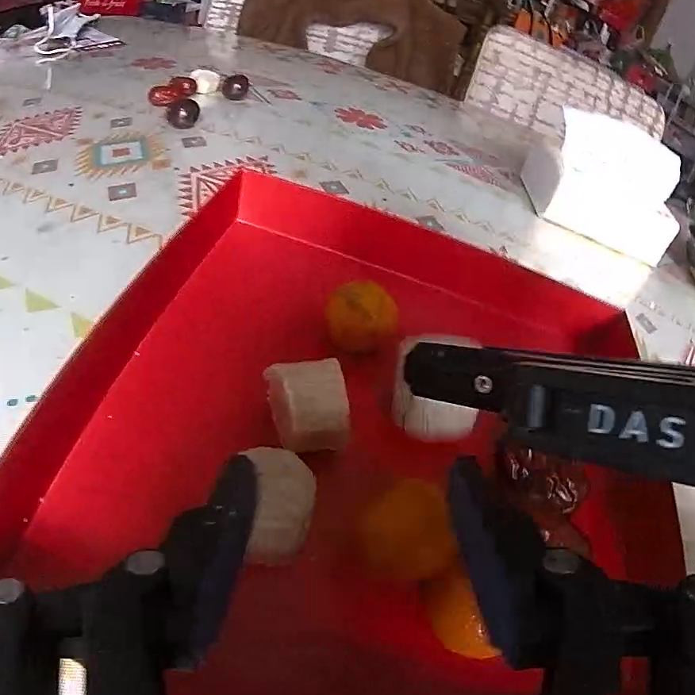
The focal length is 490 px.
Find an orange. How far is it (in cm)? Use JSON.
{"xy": [362, 315], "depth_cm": 20.1}
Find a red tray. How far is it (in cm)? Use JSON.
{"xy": [331, 658], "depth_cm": 12.6}
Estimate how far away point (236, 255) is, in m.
0.244
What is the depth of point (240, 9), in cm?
72.6
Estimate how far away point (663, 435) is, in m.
0.076
